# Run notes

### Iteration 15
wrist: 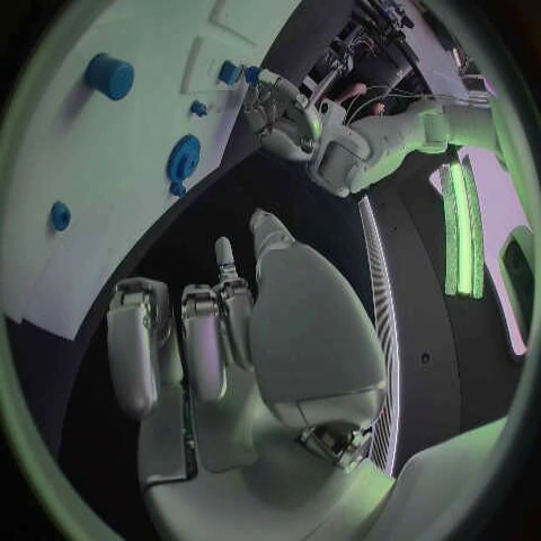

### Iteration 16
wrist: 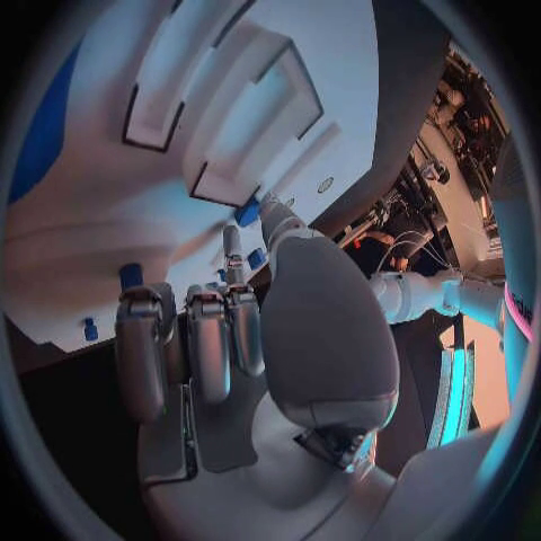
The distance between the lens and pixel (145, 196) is 0.064 m.
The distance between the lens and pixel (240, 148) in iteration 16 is 0.078 m.
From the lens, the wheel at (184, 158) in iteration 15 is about 0.170 m away.
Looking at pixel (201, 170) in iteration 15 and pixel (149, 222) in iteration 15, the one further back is pixel (201, 170) in iteration 15.
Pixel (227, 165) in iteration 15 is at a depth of 0.418 m.
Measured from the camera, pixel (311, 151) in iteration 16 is 0.107 m away.
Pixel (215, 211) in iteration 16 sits 0.111 m from the camera.
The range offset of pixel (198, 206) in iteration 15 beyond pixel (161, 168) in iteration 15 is 0.205 m.
